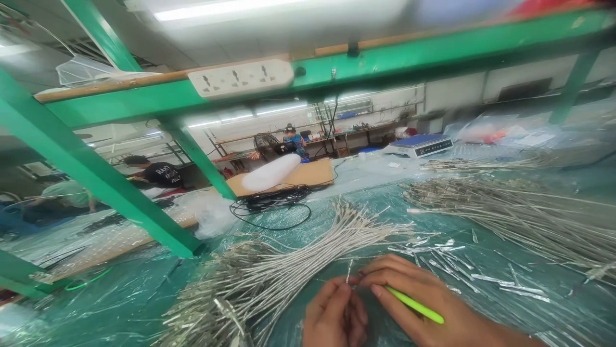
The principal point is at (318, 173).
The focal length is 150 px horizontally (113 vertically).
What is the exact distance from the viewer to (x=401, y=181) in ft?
2.136

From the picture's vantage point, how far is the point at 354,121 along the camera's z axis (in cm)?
336.1

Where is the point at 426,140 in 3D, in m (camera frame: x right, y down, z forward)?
(0.667, -0.271, 0.930)

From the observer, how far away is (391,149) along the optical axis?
1.027 m

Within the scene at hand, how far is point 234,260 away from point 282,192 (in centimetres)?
38.2

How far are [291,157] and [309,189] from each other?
0.464 metres

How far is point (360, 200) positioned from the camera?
559 mm

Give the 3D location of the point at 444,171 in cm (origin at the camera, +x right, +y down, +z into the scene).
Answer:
(54.3, -1.2, 64.9)

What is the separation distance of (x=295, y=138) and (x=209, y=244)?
2312 millimetres

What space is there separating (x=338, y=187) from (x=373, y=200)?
0.192 metres

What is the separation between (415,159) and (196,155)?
1.070 meters

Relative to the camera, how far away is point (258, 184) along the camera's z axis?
77.6 centimetres

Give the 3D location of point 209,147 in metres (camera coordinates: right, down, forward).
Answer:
(-2.407, -0.741, 3.298)

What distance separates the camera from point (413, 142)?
35.50 inches

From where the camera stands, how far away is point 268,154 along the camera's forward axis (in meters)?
1.314

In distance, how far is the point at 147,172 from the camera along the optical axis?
8.535ft

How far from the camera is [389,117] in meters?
3.455

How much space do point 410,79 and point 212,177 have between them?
3.579ft
